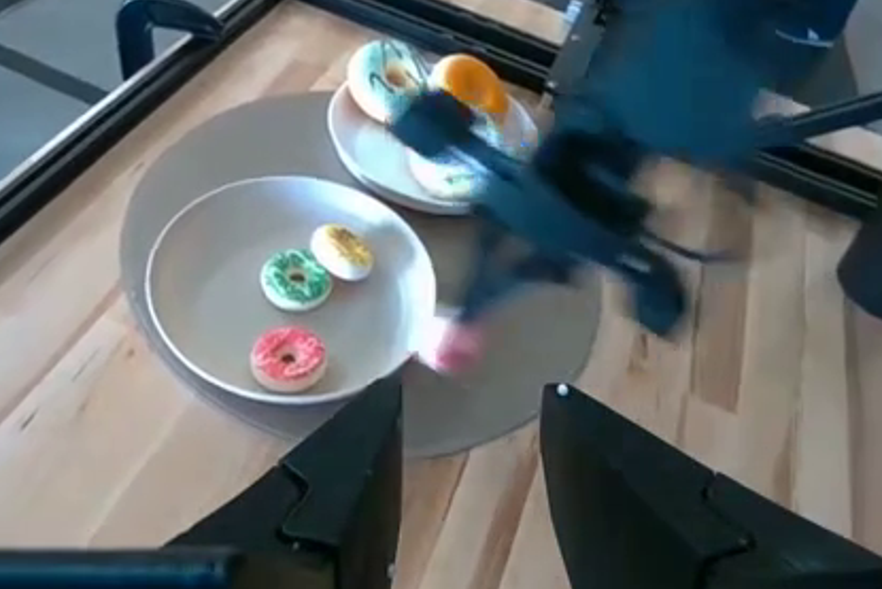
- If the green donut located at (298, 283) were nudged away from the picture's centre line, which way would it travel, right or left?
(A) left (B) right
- A
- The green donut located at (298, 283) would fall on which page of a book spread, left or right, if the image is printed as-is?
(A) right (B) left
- B
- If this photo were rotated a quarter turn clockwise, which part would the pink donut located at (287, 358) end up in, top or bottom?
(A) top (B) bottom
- A
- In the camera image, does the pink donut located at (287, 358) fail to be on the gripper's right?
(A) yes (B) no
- A
